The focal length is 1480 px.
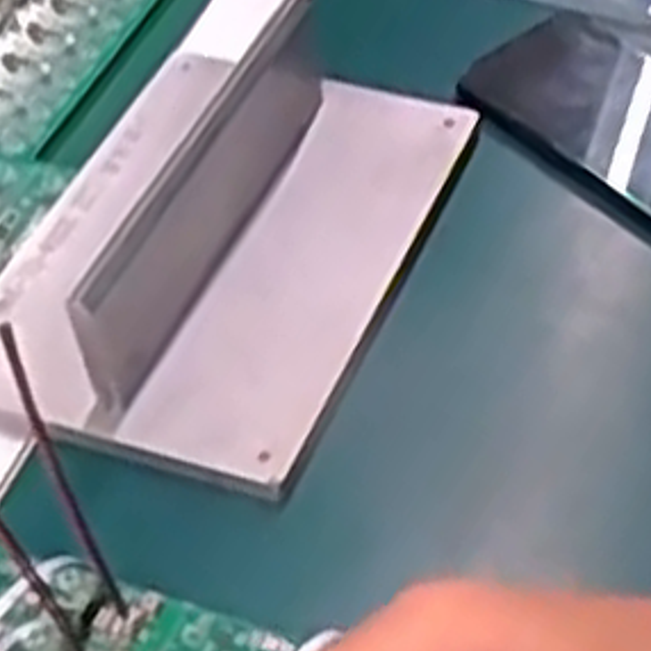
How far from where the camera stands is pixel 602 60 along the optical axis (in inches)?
23.97

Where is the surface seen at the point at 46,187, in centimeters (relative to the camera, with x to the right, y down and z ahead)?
(-10.9, -5.4, 60.2)

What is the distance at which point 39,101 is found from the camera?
63.9cm

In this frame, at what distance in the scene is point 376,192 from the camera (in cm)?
57.2

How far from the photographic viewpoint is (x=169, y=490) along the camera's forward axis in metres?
0.511

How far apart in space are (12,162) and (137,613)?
0.227 metres

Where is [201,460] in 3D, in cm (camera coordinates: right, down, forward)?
(-4.1, 4.5, 49.8)

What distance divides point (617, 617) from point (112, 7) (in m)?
0.485

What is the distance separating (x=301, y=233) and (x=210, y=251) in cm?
3.5

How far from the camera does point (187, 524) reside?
50.9cm

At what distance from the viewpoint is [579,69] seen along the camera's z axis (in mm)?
604

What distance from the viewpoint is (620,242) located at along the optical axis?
559 mm

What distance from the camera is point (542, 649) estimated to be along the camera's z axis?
0.246 meters

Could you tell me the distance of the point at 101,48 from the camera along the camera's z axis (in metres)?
0.657

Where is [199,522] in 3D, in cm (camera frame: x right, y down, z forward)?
(-4.3, 6.7, 50.9)
